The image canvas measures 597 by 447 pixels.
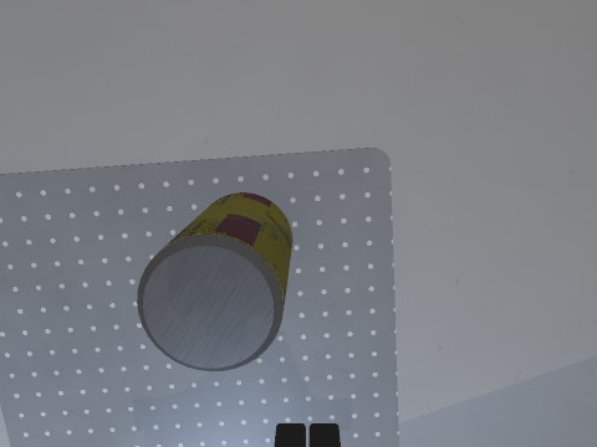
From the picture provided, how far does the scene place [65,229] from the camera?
1.078 ft

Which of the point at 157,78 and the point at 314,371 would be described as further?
the point at 314,371

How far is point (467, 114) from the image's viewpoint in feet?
1.008

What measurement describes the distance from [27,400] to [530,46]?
1.427 feet

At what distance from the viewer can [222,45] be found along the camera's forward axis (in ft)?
0.988

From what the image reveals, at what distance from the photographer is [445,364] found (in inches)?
13.69

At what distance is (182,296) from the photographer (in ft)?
0.679

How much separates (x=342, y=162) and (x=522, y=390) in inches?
43.86

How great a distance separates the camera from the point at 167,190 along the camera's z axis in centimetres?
32.1

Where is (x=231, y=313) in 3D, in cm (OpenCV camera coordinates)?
(-2.9, 4.0, 20.8)

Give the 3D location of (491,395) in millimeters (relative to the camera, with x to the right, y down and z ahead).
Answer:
(488, 435, 1180)

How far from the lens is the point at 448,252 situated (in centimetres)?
32.8

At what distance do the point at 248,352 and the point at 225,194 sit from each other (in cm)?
13.6

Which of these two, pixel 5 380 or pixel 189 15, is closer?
pixel 189 15

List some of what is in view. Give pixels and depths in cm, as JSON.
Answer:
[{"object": "can", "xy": [219, 284], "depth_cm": 20.5}]

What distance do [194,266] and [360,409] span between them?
215mm

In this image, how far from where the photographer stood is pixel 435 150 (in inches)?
12.32
